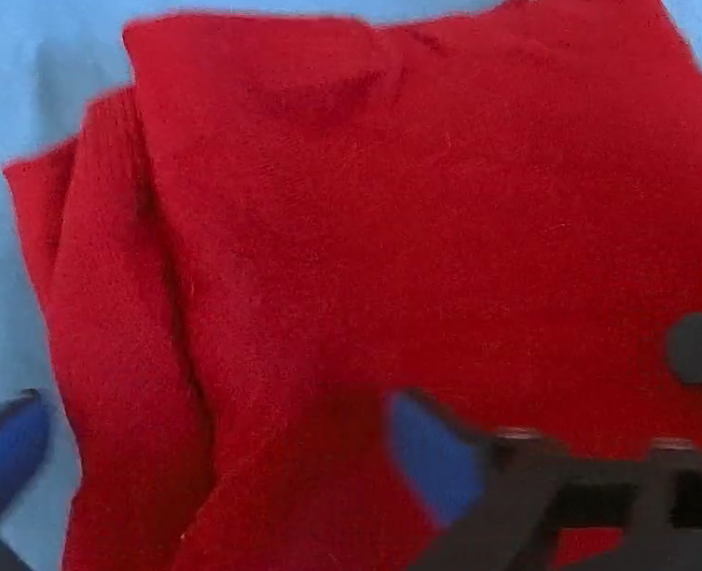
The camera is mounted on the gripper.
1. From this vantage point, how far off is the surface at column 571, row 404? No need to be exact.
17 centimeters
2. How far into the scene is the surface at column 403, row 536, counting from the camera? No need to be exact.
16 centimeters
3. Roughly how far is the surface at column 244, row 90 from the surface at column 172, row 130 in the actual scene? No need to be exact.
2 centimeters
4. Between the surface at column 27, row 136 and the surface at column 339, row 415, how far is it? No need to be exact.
13 centimeters
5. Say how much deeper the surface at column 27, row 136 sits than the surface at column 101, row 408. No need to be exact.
4 centimeters
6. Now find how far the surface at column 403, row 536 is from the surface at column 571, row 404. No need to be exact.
5 centimeters
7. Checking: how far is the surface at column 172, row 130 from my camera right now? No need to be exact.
18 centimeters
